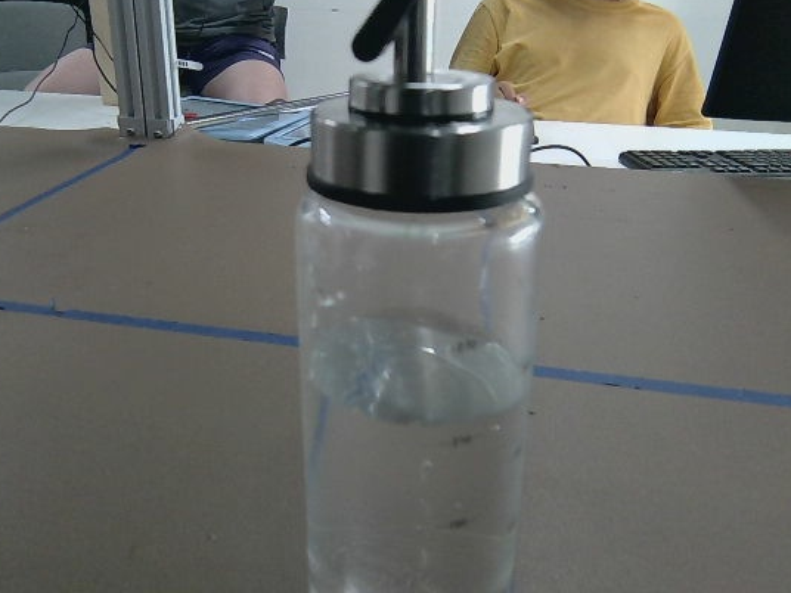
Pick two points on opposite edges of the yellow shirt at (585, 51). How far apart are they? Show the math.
Real size ~ 52.2 cm
Edges: (459, 44), (693, 58)
Size in the image = sqrt((693 - 459)**2 + (58 - 44)**2) = 234 px
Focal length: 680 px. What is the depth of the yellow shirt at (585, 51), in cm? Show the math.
Depth = focal length * real size / size in the image = 680 * 52.2 / 234 = 151.7 cm
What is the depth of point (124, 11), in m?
0.71
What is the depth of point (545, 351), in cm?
37.3
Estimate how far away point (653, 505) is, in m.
0.27
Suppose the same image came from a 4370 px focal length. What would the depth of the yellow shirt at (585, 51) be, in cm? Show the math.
Depth = focal length * real size / size in the image = 4370 * 52.2 / 234 = 974.8 cm
